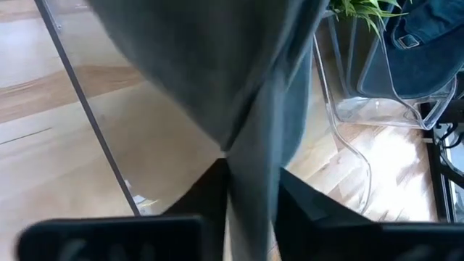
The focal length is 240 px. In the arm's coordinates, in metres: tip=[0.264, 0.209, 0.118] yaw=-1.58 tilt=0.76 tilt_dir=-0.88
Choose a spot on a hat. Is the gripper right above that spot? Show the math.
Hat: pixel (250, 145)
Where the gripper would land: (166, 167)
Error right in the picture ≈ -0.017 m (measured parallel to the ground, though from here the point appears right of the landing spot)
Error up in the picture ≈ 0.012 m
Picture right, in the arm's axes = (cos(yaw), sin(yaw)) = (cos(-1.58), sin(-1.58)) = (-0.009, -1.000)
Picture up, in the arm's axes = (-sin(yaw), cos(yaw)) = (1.000, -0.009)
Move = error right × picture right + error up × picture up = -0.017 × (-0.009, -1.000) + 0.012 × (1.000, -0.009) = (0.012, 0.017) m
New position = tip + move = (0.264, 0.209) + (0.012, 0.017) = (0.276, 0.226) m
Distance to move = √(0.012² + 0.017²) = 0.021 m
Lined up (within 0.02 m)? 0.021 ≥ 0.02, so no
